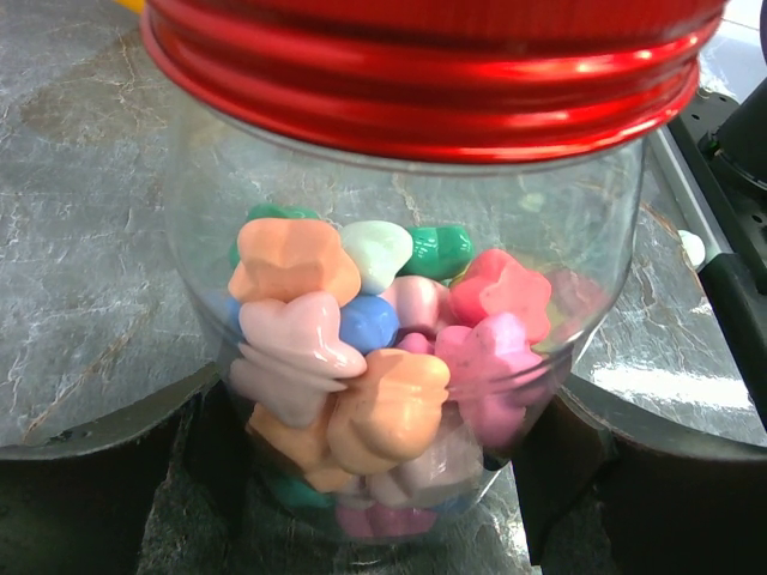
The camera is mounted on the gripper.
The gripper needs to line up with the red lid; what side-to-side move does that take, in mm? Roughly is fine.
Looks like 7 mm to the right.
